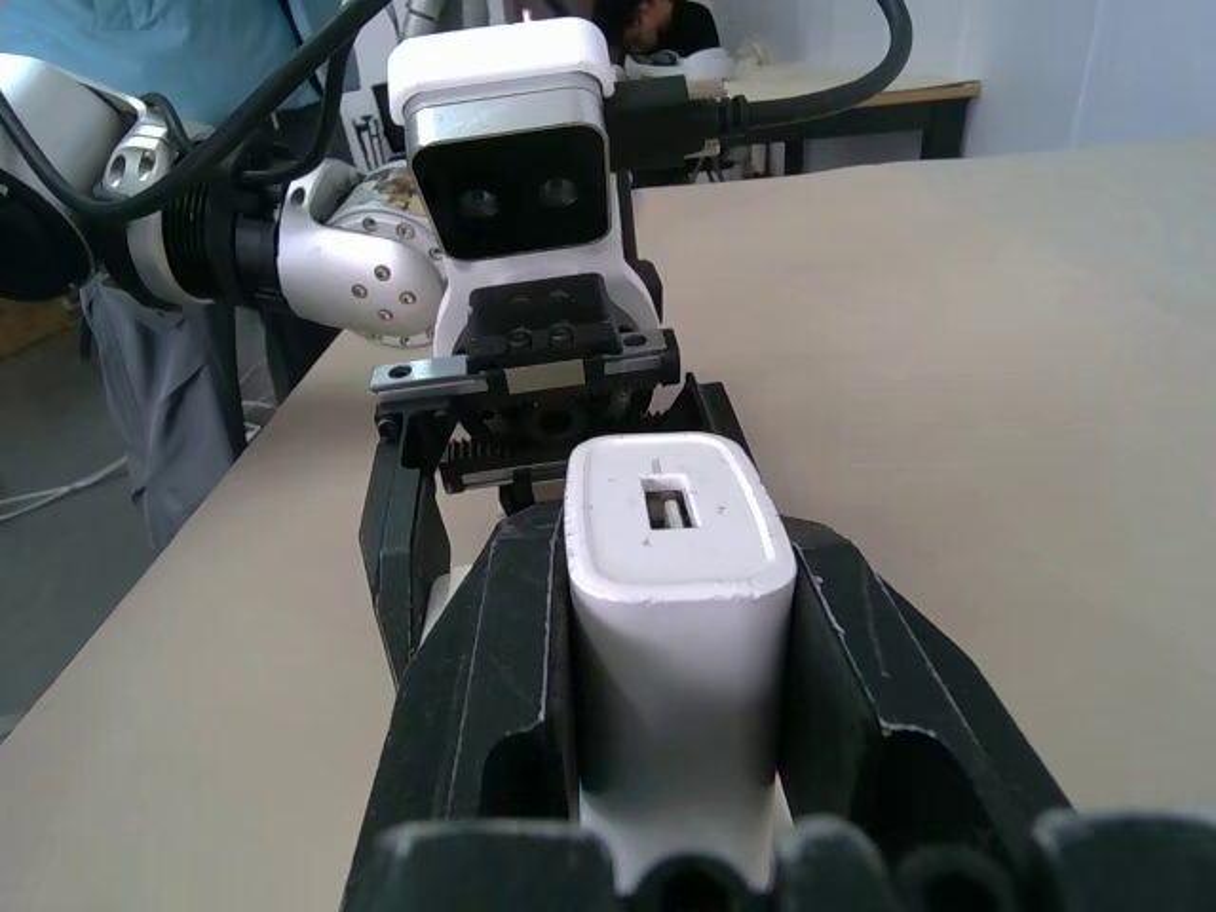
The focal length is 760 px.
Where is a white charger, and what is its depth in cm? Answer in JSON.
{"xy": [673, 572], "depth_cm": 7.2}
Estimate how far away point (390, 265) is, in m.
0.270
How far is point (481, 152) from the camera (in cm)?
14.9
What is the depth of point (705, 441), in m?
0.094
